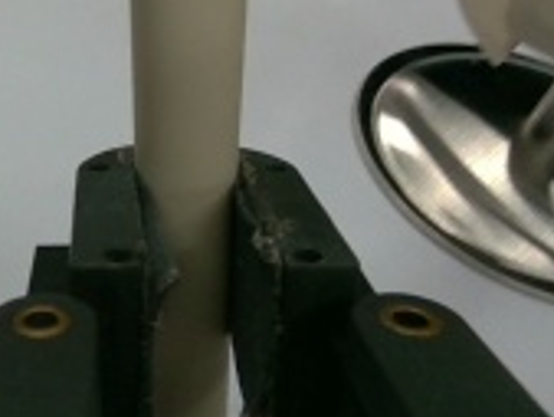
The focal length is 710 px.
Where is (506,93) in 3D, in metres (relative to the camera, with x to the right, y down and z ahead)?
(0.100, -0.052, 0.344)

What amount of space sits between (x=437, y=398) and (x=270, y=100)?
0.254 meters

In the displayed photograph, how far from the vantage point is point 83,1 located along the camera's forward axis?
316 millimetres

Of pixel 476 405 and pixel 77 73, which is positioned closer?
pixel 476 405

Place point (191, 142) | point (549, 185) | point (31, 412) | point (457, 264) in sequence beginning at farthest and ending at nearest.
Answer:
point (549, 185) → point (457, 264) → point (191, 142) → point (31, 412)

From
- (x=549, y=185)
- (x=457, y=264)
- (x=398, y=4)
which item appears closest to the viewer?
(x=457, y=264)

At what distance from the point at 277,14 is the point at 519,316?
0.575ft

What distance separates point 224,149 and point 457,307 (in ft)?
0.638

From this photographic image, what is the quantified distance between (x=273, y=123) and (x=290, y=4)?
0.300 feet

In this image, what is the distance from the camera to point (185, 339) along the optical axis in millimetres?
93

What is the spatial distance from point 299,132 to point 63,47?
0.106 m

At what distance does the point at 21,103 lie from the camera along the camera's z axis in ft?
0.862

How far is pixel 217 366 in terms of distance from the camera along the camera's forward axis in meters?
0.096

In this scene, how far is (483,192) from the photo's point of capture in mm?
296

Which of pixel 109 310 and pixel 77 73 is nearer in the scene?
pixel 109 310

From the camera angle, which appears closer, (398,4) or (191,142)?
(191,142)

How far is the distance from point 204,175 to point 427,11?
1.096 ft

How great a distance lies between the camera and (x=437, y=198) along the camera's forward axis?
286 millimetres

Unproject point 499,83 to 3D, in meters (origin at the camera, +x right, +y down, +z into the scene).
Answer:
(0.098, -0.057, 0.346)

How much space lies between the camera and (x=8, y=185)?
23.6 centimetres

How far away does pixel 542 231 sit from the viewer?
290 millimetres

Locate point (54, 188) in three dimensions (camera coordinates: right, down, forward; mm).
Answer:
(-78, -7, 241)

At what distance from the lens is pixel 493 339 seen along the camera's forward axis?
254 millimetres
